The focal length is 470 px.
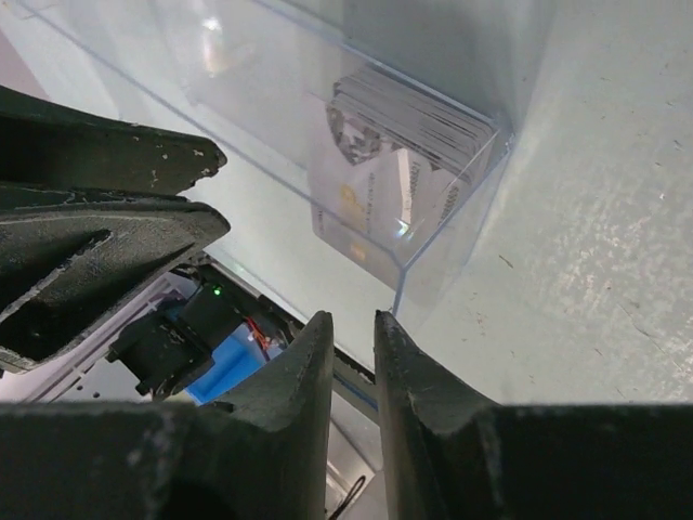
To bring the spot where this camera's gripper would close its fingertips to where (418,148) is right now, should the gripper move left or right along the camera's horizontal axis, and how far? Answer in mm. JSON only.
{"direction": "right", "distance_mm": 20}

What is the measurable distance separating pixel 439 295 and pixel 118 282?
0.155m

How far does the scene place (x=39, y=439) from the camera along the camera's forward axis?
0.108 ft

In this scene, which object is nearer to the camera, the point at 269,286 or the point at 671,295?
the point at 671,295

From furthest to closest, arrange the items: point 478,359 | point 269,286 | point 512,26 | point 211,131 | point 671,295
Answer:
1. point 269,286
2. point 211,131
3. point 478,359
4. point 671,295
5. point 512,26

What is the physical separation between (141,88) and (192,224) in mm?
230

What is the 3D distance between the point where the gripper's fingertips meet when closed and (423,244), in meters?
0.042

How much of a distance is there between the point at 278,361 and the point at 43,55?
48.1 centimetres

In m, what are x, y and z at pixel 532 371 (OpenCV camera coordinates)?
(0.096, 0.057, 0.236)

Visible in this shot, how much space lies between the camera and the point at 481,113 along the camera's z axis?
0.491 feet

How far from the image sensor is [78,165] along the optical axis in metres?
0.166

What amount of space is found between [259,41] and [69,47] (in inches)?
10.24

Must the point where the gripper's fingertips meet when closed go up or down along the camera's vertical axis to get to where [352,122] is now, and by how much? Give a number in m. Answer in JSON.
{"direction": "up", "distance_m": 0.063}

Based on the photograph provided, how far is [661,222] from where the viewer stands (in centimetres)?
13.3

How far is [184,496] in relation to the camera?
3.1 centimetres

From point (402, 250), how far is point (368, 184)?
1.22 inches

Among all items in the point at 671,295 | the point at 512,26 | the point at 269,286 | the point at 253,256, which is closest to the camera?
the point at 512,26

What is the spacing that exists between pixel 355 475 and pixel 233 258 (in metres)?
0.447

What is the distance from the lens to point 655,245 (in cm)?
13.8

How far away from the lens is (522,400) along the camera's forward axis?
0.875 feet

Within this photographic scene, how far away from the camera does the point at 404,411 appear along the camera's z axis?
69 mm

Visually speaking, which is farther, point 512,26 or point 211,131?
point 211,131

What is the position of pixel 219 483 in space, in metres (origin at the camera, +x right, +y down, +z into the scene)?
(-0.010, 0.018, 0.036)

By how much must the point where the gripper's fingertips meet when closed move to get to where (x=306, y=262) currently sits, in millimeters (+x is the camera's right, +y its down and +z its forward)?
(-32, -16, 200)

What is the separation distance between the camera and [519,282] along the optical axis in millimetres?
194

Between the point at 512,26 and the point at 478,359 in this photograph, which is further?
the point at 478,359

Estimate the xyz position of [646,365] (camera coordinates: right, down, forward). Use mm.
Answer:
(117, 41, 176)
